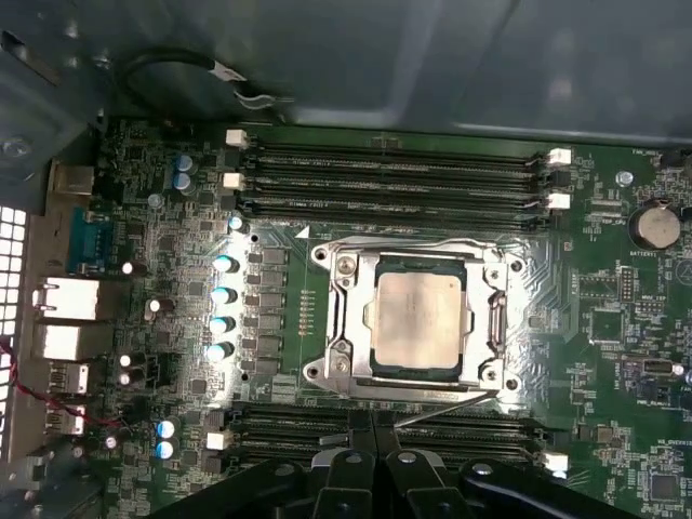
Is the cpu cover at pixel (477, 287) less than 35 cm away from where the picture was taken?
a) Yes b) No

a

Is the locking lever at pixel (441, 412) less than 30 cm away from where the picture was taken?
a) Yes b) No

a

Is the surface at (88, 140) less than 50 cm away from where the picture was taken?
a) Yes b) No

a

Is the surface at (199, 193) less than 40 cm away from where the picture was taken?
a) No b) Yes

b

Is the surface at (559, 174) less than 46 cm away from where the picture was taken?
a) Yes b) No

a

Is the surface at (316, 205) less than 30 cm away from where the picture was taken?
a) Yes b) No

a

